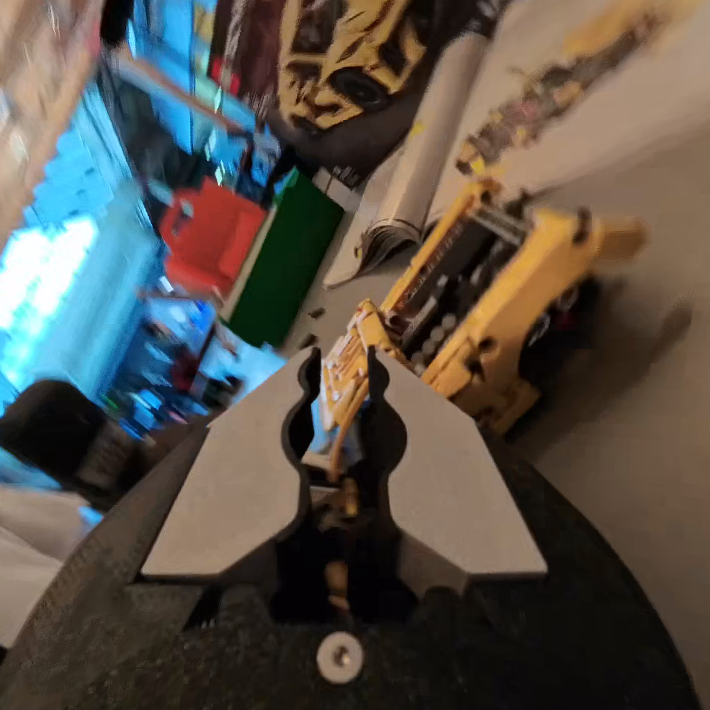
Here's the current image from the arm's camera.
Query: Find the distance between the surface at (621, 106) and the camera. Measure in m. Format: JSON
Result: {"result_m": 0.215}
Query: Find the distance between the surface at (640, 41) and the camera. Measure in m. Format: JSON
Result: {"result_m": 0.224}
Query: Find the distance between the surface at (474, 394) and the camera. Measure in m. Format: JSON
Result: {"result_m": 0.164}
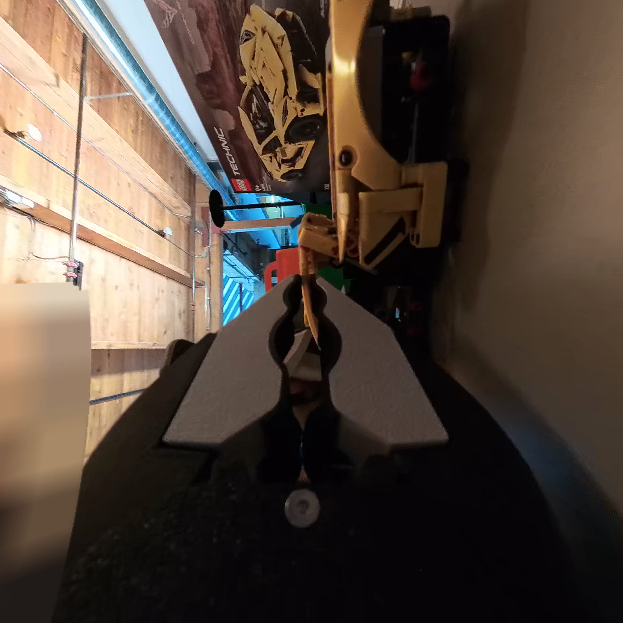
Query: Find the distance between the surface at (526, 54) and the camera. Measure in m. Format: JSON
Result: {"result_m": 0.074}
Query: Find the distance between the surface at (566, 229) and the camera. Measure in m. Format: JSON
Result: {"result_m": 0.065}
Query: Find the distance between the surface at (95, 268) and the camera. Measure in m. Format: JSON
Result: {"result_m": 3.410}
